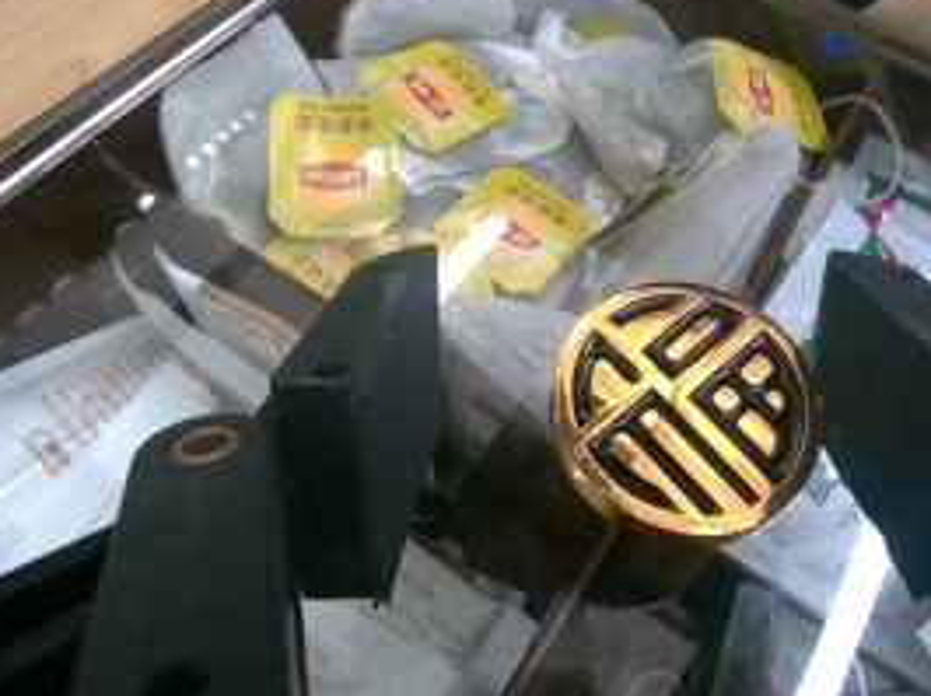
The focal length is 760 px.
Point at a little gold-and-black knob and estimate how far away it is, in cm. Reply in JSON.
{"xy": [684, 410], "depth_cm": 9.1}
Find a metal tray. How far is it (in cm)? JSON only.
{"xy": [33, 197], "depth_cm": 14.1}
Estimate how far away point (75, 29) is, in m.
0.239
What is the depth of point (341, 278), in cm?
16.2
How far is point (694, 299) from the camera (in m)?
0.097
